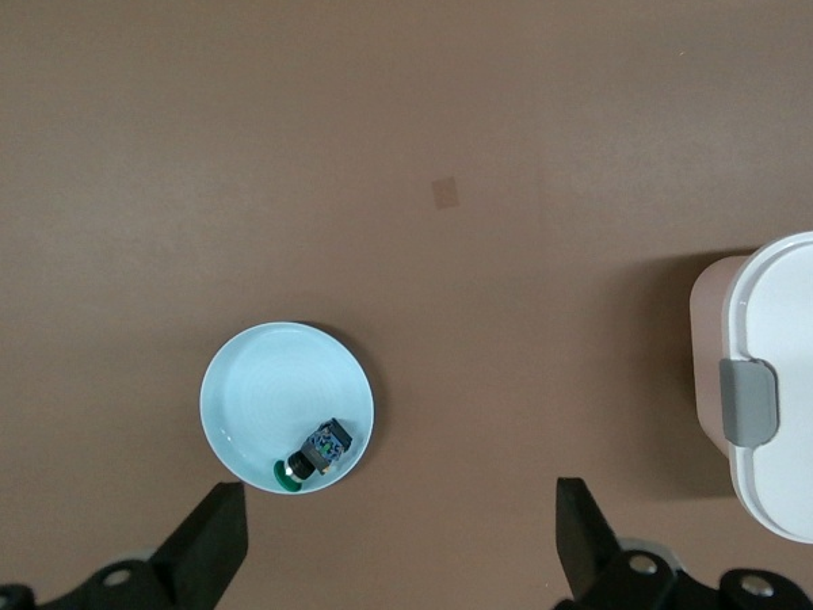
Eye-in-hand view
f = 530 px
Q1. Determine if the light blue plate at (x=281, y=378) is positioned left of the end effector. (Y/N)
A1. Y.

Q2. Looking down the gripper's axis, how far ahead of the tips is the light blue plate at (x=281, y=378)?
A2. 15.5 in.

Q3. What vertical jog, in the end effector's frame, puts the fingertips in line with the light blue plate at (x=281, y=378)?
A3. 2.6 in down.

